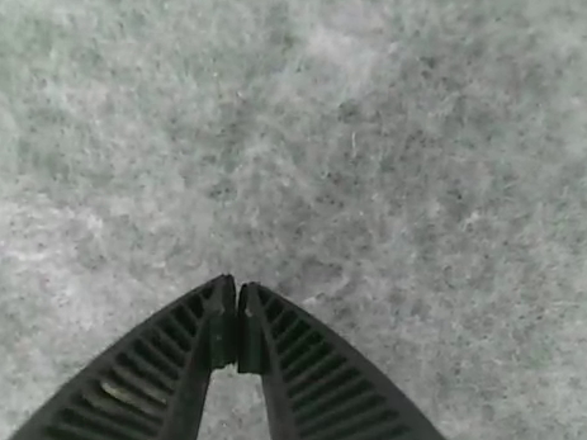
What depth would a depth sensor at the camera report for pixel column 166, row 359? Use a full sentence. The range from the camera to pixel column 166, row 359 is 101 millimeters.
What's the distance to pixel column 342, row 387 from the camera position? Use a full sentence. The distance from the camera to pixel column 342, row 387 comes out to 95 millimeters.
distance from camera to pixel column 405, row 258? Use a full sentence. The camera is separated from pixel column 405, row 258 by 137 millimeters.
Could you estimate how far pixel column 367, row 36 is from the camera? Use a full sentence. Relative to the camera, pixel column 367, row 36 sits at a depth of 131 millimeters.
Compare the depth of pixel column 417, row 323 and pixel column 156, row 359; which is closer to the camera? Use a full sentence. Measured from the camera, the closer of pixel column 417, row 323 and pixel column 156, row 359 is pixel column 156, row 359.
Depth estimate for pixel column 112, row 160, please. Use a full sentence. Pixel column 112, row 160 has a depth from the camera of 129 millimeters.
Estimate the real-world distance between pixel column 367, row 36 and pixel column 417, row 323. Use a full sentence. The real-world distance between pixel column 367, row 36 and pixel column 417, row 323 is approximately 69 millimeters.
